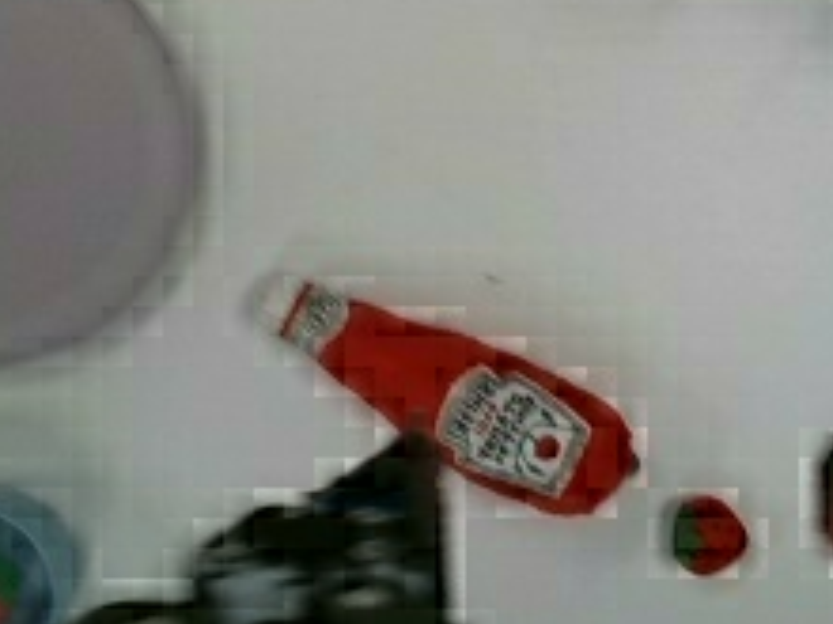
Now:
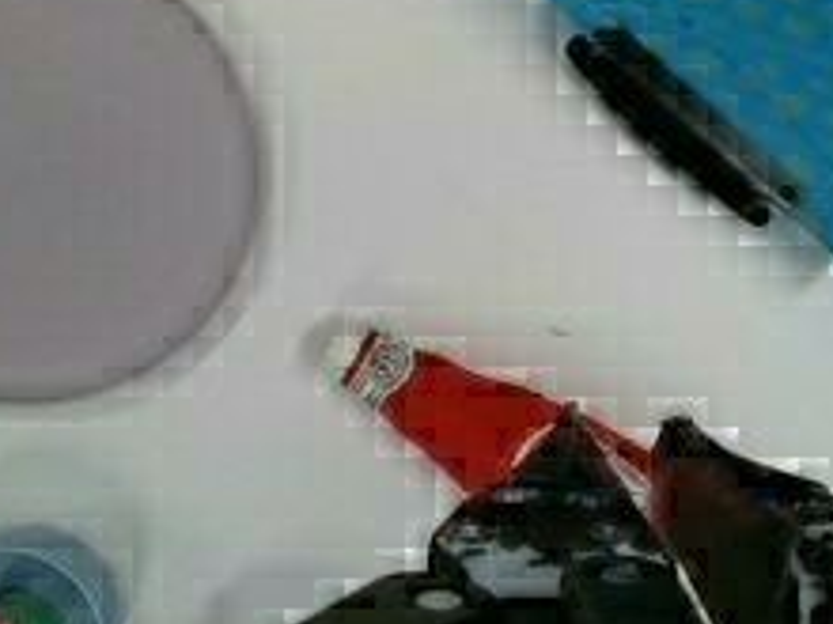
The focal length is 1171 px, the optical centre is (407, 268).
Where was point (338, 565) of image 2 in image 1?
hidden
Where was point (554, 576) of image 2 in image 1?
on the gripper
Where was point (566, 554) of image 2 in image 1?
on the gripper
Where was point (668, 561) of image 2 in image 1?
on the gripper
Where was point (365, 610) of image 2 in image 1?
on the gripper
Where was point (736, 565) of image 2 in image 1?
on the gripper
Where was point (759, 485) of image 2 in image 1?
on the gripper
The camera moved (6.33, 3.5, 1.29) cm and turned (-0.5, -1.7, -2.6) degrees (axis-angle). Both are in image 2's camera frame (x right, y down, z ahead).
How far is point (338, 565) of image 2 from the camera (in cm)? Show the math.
In image 1: hidden, so can't triangulate
Depth by eye ≈ 61.5 cm
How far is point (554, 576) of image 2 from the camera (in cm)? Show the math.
In image 1: it moves with the camera, so can't triangulate
Depth by eye ≈ 11.4 cm
